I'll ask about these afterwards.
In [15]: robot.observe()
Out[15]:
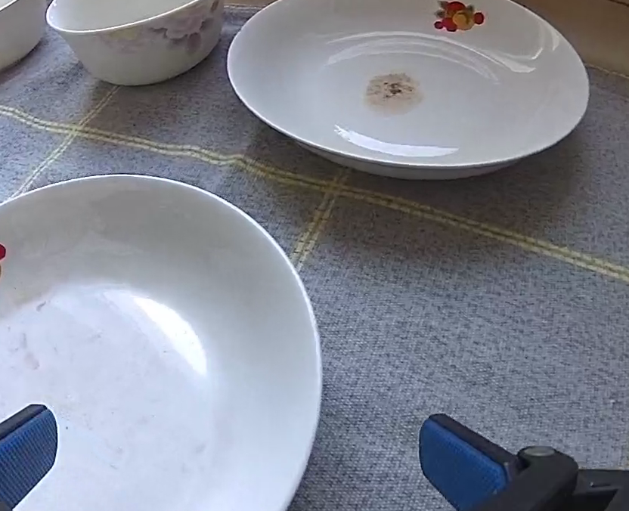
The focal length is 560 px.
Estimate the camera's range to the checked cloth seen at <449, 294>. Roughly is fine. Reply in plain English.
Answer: 21 centimeters from the camera.
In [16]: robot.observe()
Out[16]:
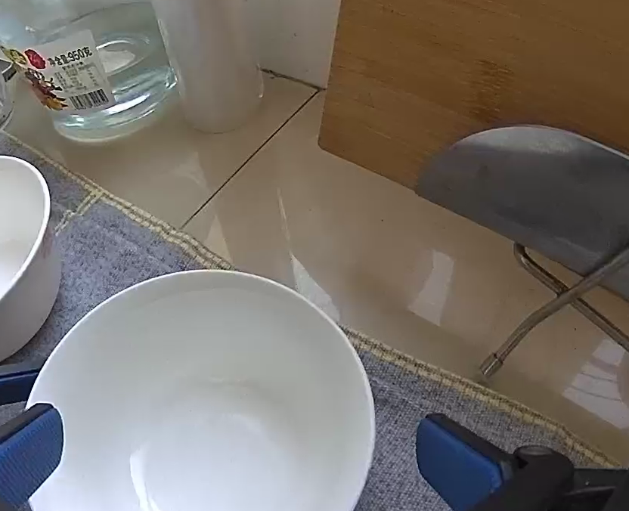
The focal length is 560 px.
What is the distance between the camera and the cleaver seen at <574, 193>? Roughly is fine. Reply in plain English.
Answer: Estimated at 16 centimeters.
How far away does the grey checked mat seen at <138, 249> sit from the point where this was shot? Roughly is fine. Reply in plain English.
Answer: 26 centimeters from the camera.
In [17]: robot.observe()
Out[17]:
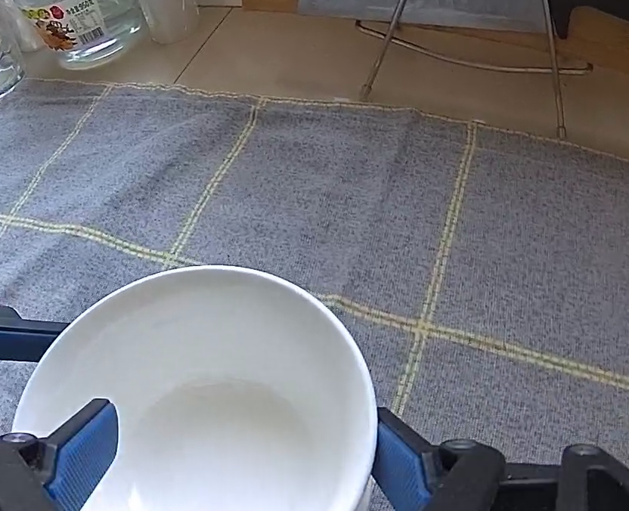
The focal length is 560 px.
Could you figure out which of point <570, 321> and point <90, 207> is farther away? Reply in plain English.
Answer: I'd go with point <90, 207>.
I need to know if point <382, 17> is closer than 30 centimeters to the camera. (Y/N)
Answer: N
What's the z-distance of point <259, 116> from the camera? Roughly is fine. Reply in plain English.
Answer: Its depth is about 40 centimeters.
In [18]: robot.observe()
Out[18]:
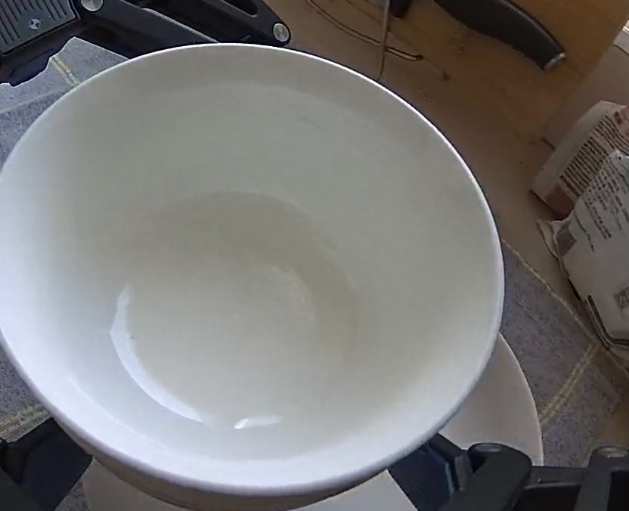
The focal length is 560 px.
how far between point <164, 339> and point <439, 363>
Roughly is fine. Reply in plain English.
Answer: That's roughly 6 centimeters.
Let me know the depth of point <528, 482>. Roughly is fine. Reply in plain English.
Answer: 9 centimeters, roughly.
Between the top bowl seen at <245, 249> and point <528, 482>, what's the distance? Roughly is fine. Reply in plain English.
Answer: Approximately 9 centimeters.
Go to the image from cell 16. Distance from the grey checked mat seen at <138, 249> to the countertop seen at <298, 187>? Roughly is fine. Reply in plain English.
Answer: roughly 9 centimeters
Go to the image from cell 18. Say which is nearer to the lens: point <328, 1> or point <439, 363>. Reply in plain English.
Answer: It's point <439, 363>.
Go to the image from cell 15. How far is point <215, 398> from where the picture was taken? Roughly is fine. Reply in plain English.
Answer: Depth: 18 centimeters.
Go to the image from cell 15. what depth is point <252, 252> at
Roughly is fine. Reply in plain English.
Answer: Estimated at 19 centimeters.
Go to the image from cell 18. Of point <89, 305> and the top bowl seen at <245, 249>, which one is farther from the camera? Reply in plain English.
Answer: I think the top bowl seen at <245, 249>.
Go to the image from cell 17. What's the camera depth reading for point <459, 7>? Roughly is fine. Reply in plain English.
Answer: Looks like 34 centimeters.
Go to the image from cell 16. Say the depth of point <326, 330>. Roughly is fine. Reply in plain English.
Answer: 17 centimeters.
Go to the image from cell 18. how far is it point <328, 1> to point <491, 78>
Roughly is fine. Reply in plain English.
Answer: Somewhere around 22 centimeters.
